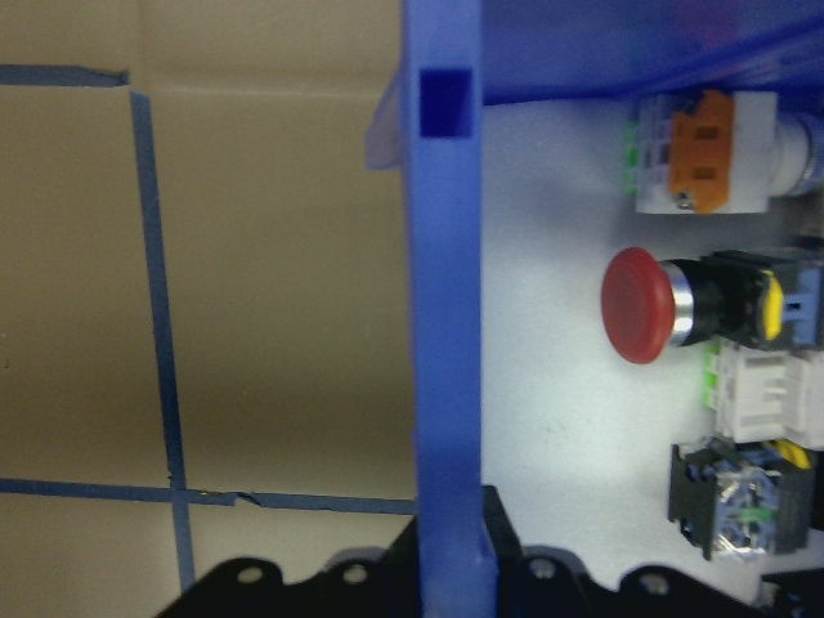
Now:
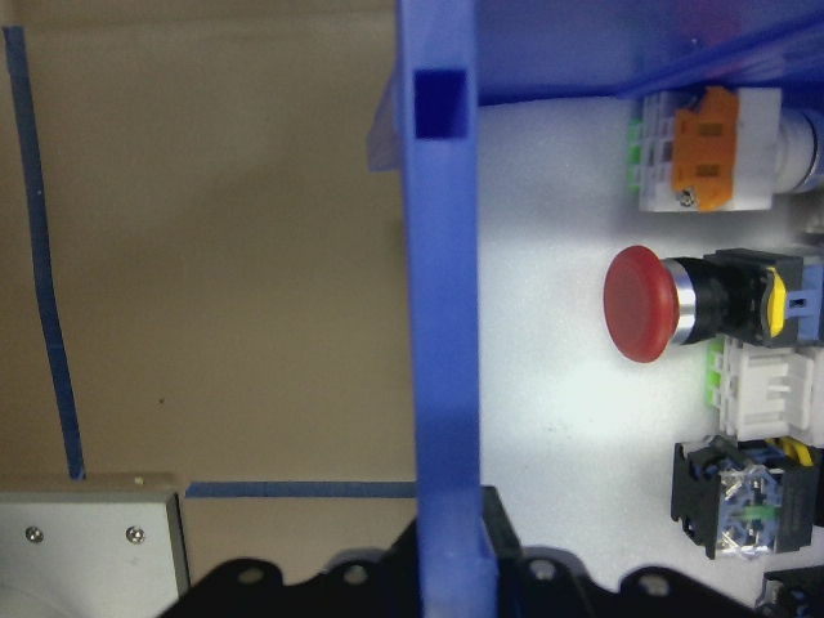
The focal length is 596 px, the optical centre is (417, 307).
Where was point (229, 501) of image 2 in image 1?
out of view
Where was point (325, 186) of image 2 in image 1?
out of view
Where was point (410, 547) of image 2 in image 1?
on the gripper
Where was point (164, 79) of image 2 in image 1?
out of view
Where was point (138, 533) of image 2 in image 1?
out of view
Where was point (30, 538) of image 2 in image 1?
out of view
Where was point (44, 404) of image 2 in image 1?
out of view
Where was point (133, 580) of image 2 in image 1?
out of view
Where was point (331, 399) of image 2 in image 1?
out of view
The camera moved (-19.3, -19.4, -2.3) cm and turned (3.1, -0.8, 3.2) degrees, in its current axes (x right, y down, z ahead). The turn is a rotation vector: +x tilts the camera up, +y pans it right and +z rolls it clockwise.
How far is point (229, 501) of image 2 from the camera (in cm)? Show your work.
In image 1: out of view, so can't triangulate
Depth ~ 34.2 cm
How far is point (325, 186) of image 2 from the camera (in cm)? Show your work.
In image 1: out of view, so can't triangulate
Depth ~ 30.2 cm
